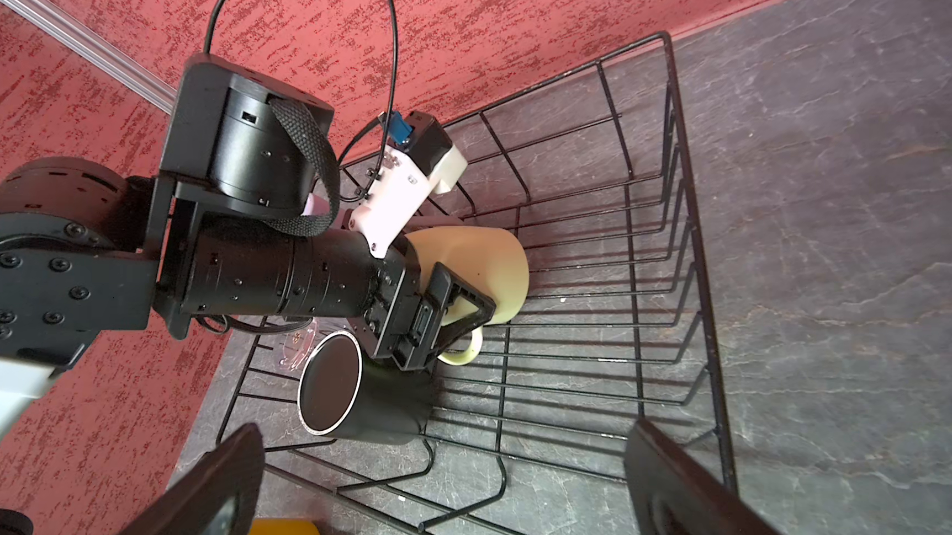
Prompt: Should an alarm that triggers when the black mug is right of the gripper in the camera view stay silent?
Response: Yes.

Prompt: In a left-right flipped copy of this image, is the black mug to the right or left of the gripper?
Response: Right.

